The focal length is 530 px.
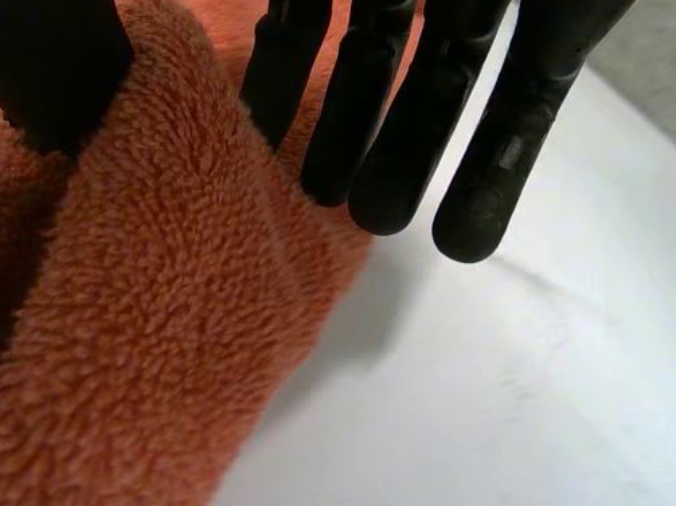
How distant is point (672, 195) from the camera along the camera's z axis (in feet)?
1.378

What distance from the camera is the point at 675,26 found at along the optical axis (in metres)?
0.572

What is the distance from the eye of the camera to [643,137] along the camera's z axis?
516 millimetres

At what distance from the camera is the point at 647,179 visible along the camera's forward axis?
0.405 meters

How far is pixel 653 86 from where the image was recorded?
599mm

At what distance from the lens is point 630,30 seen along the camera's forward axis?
1.951ft

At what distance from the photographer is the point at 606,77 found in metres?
0.621
